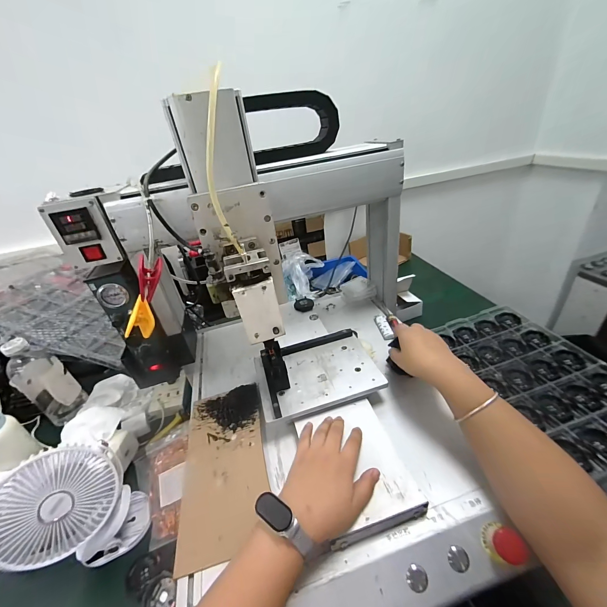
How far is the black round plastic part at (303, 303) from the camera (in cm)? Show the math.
Edges: (293, 304), (314, 304)
Real size ≈ 5.2 cm
Size in the image = 314 − 293 = 21 px
Focal length ≈ 290 px
Distance = focal length × real size / size in the image = 290 × 5.2 / 21 = 71.8 cm
